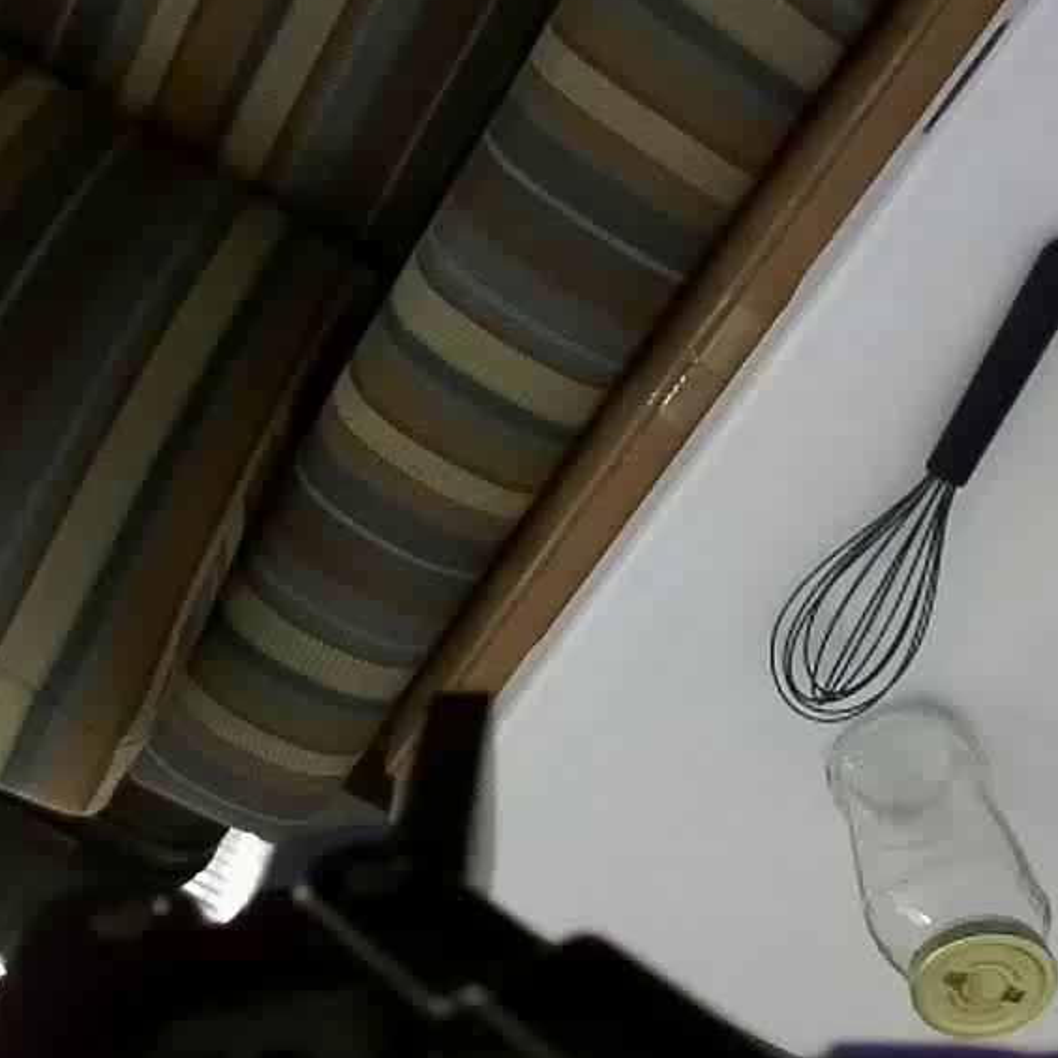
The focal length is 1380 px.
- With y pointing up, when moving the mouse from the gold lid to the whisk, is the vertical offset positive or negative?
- Positive.
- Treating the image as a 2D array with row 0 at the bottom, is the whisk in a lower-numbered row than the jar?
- No.
